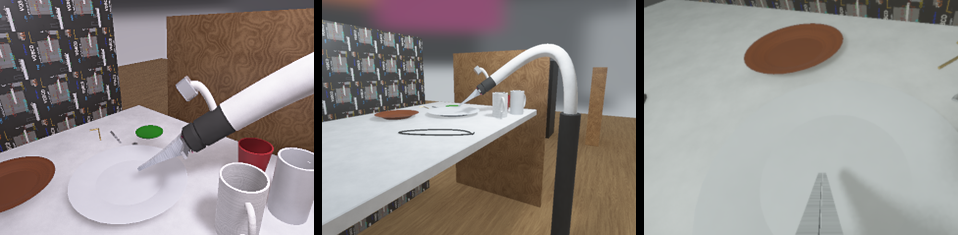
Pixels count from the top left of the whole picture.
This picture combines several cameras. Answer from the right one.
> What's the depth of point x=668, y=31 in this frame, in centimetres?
around 66.5 centimetres
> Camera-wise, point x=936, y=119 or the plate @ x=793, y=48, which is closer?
point x=936, y=119
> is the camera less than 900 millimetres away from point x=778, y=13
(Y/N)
Y
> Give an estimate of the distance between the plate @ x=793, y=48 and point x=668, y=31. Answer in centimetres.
around 48.2 centimetres
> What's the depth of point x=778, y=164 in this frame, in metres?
around 0.239 metres
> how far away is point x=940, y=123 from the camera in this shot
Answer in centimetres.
around 20.7 centimetres
